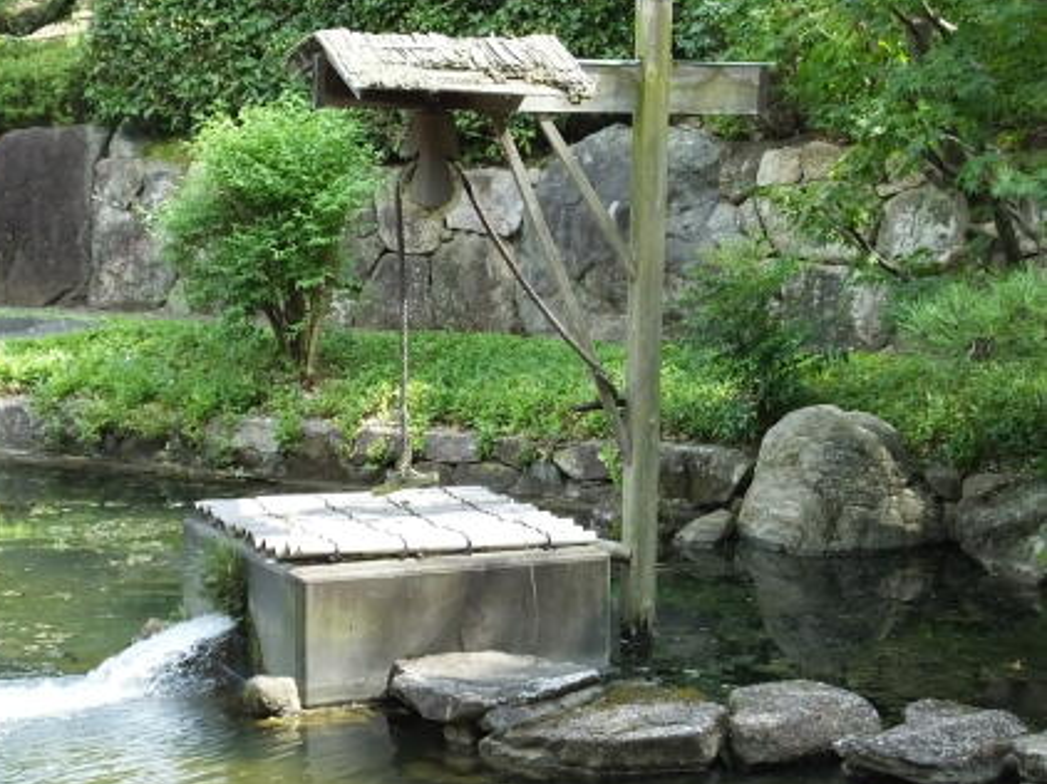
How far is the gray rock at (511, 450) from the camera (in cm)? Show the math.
Endpoints: (492, 452), (535, 452)
Actual size ≈ 26.8 cm
Size in the image = 535 - 492 = 43 px
Focal length ≈ 1970 px
Depth = focal length × actual size / size in the image = 1970 × 26.8 / 43 = 1227.8 cm
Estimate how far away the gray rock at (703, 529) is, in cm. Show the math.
Endpoints: (673, 545), (735, 520)
Actual size ≈ 38.2 cm
Size in the image = √((735 - 673)² + (545 - 520)²) = 67 px
Depth = focal length × actual size / size in the image = 1970 × 38.2 / 67 = 1123.2 cm
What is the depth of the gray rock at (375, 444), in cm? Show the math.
Endpoints: (350, 447), (400, 447)
Actual size ≈ 32.2 cm
Size in the image = 400 - 350 = 50 px
Depth = focal length × actual size / size in the image = 1970 × 32.2 / 50 = 1268.7 cm
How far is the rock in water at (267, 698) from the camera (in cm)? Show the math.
Endpoints: (240, 696), (299, 697)
Actual size ≈ 24.2 cm
Size in the image = √((299 - 240)² + (697 - 696)²) = 59 px
Depth = focal length × actual size / size in the image = 1970 × 24.2 / 59 = 808.0 cm
